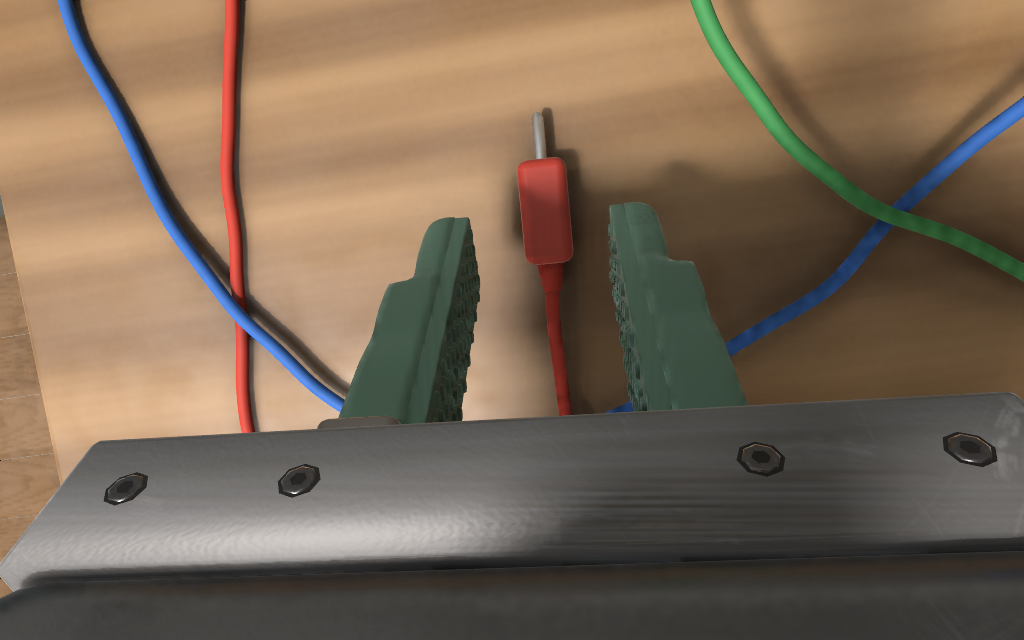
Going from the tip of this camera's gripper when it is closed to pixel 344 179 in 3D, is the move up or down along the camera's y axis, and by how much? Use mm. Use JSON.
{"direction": "up", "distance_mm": 26}

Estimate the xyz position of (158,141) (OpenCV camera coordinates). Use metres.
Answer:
(-0.112, -0.057, 0.210)

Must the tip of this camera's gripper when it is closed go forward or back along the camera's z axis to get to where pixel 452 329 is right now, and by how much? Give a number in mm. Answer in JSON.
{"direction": "back", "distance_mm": 37}

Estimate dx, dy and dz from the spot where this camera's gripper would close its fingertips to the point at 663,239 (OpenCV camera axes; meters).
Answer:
(0.025, 0.001, -0.023)

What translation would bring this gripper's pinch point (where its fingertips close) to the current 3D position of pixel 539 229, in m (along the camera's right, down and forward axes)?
(0.000, -0.008, 0.025)

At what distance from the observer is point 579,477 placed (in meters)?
0.070

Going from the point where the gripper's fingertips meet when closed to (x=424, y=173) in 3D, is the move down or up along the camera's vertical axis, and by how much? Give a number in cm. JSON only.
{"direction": "up", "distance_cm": 2.7}

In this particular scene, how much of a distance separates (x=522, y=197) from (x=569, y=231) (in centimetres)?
1.7

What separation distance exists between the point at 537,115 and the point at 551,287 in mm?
50

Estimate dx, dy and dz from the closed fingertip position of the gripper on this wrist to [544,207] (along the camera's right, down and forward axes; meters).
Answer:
(0.002, -0.014, 0.024)

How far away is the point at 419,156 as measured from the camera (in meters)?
0.203

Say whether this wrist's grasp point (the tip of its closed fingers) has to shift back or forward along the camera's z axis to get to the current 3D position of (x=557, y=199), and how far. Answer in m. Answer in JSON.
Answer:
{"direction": "forward", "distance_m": 0.024}

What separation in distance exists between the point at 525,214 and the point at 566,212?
12 mm

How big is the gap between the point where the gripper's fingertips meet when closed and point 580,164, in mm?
48

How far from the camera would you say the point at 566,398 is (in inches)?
7.86

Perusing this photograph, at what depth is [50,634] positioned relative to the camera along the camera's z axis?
0.061 metres

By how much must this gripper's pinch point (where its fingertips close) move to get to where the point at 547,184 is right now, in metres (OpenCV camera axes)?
(0.003, -0.020, 0.024)

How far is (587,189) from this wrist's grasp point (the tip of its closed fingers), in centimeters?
4.5

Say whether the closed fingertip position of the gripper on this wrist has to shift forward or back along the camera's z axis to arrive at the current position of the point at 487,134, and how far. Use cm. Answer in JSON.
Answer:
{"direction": "forward", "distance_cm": 3.8}

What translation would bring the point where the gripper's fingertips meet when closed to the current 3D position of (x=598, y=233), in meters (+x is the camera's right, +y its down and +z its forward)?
(0.019, -0.008, 0.037)
